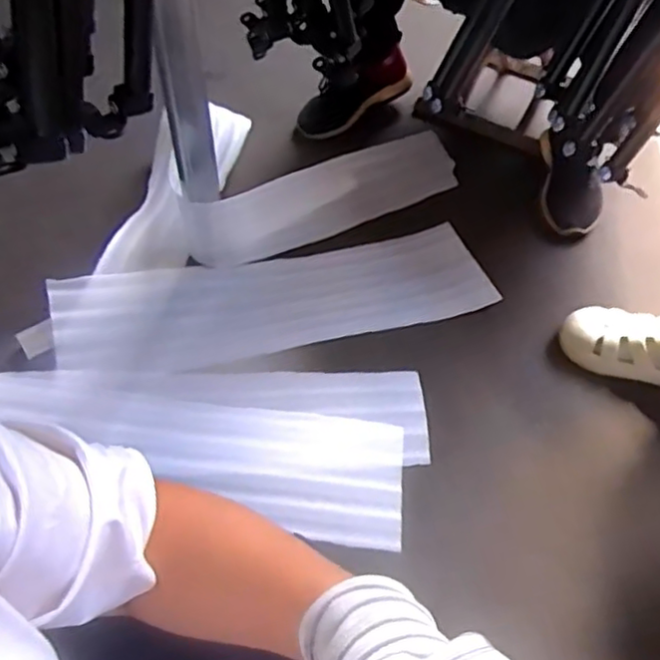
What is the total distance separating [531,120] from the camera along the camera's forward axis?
1.222 m

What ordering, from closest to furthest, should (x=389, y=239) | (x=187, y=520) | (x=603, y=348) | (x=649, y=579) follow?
(x=187, y=520)
(x=649, y=579)
(x=603, y=348)
(x=389, y=239)

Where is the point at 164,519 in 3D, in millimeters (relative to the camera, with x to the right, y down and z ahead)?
(-88, 101, 349)

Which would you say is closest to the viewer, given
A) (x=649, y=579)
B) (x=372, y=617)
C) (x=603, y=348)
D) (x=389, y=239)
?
(x=372, y=617)

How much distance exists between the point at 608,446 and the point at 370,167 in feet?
1.940

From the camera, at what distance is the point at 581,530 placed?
0.844 meters

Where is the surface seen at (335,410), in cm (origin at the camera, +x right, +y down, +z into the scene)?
(0.8, 11.1, 90.5)

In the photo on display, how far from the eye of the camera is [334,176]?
3.648ft

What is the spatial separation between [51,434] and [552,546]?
0.697 meters

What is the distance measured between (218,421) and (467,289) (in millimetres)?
433

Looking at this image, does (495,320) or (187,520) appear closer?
(187,520)

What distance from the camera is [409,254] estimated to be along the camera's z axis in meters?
1.069

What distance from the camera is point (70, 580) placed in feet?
0.959

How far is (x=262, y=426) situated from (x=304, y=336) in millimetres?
167

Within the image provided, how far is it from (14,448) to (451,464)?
692 millimetres

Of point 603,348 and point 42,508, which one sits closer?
point 42,508

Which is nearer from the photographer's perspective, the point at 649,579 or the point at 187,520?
the point at 187,520

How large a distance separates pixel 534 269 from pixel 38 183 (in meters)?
0.848

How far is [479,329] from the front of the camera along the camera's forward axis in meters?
1.000

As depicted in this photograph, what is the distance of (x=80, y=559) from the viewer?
0.295 meters

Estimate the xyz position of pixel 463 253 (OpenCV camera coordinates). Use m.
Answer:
(0.214, -0.123, 1.054)

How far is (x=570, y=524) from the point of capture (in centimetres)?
84.7

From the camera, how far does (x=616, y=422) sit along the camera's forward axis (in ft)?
3.022
